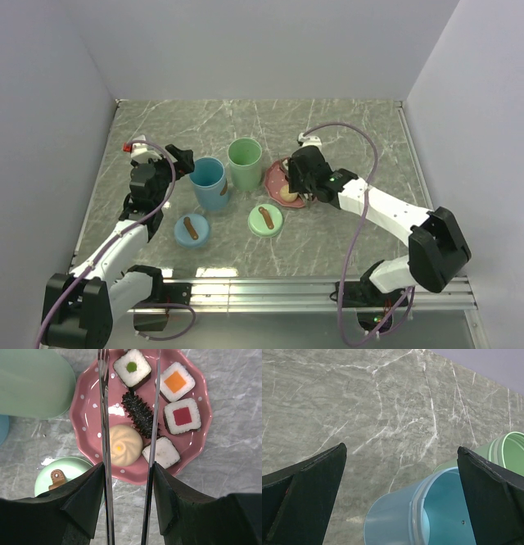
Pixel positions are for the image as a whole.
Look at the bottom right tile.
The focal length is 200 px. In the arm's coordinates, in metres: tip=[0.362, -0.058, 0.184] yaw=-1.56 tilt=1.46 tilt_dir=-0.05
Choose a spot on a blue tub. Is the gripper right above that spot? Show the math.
Blue tub: at (414, 515)
Spot straight below the gripper: (347, 494)
Error right in the picture: about 0.030 m
Error up in the picture: about -0.040 m
Picture right, in the arm's axes = (cos(yaw), sin(yaw)) = (cos(-1.56), sin(-1.56)) = (0.011, -1.000)
Picture up, in the arm's axes = (-sin(yaw), cos(yaw)) = (1.000, 0.011)
Move = error right * picture right + error up * picture up = 0.030 * (0.011, -1.000) + (-0.040) * (1.000, 0.011) = (-0.040, -0.030) m
Target = tip + move = (0.362, -0.058) + (-0.040, -0.030) = (0.322, -0.088) m
Length of the move = sqrt((-0.040)^2 + (-0.030)^2) = 0.050 m
Lined up (within 0.02 m)? 0.050 >= 0.02, so no
